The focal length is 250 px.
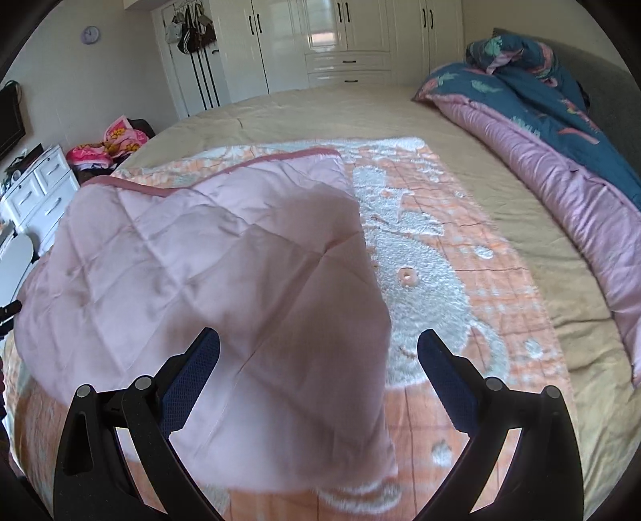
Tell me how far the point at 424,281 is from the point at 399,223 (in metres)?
0.095

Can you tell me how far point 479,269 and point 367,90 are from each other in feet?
4.024

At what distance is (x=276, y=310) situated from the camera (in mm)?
139

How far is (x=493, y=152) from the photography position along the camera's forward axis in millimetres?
468

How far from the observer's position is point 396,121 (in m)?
0.616

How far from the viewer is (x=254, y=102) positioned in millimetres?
1080

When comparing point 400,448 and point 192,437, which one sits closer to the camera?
point 192,437

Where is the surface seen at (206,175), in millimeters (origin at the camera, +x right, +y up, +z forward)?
(-239, 188, 463)

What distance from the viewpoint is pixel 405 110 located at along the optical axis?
727 millimetres

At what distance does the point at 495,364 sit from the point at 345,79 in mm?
2483

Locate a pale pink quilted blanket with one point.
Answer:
[192,257]

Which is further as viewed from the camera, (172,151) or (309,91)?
(309,91)

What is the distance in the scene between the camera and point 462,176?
1.253ft

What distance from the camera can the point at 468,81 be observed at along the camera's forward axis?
0.530m

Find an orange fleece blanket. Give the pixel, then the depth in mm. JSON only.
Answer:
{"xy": [449, 289], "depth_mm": 224}

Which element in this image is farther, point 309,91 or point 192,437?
point 309,91

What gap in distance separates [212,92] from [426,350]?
130.62 inches

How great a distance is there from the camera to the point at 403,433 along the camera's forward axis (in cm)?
14.3

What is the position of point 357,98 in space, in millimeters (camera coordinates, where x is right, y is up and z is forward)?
(169, 718, 889)
